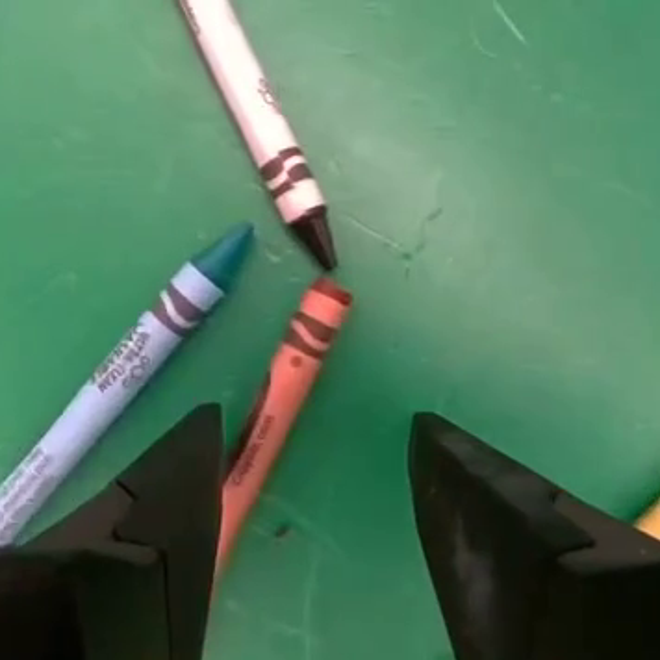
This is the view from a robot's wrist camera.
<question>Suppose the red-orange crayon at [291, 373] gets carried past the light blue crayon at [117, 379] to its far side. Would it go left or right across the image?</question>
<answer>Left.</answer>
<question>If a divider were set up midway between the light blue crayon at [117, 379] and the red-orange crayon at [291, 373], which compartment would the red-orange crayon at [291, 373] end up in, from the camera's view: left or right?</question>
<answer>Right.</answer>
